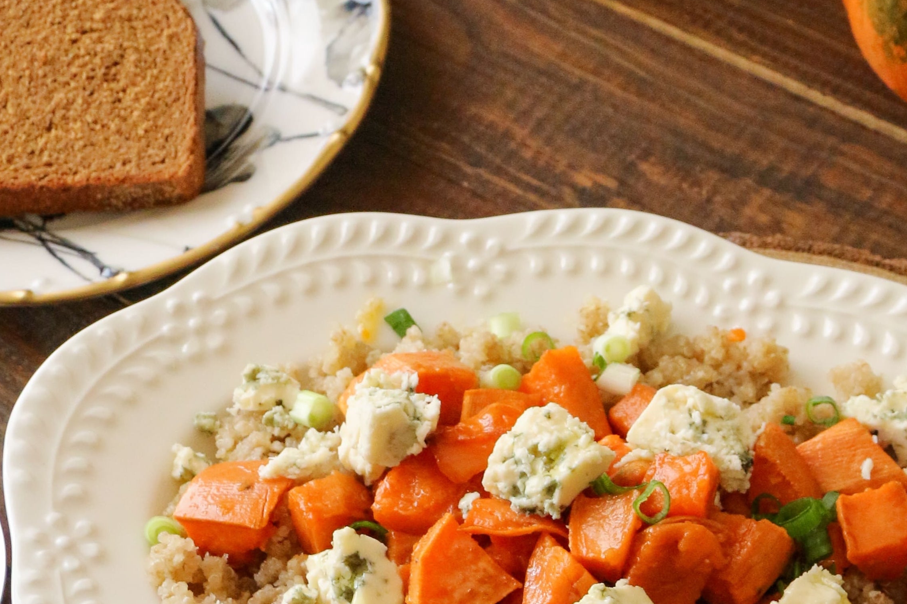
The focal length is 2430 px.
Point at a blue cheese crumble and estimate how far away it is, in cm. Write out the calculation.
Pixel: (546, 461)
Opposite edges: (485, 490), (595, 438)
Apparent size = √((595 - 485)² + (490 - 438)²) = 122 px
Actual size ≈ 2.6 cm
Depth = focal length × actual size / apparent size = 2430 × 2.6 / 122 = 51.8 cm
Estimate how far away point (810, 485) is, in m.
0.53
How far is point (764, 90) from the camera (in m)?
0.65
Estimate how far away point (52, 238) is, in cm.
60.3
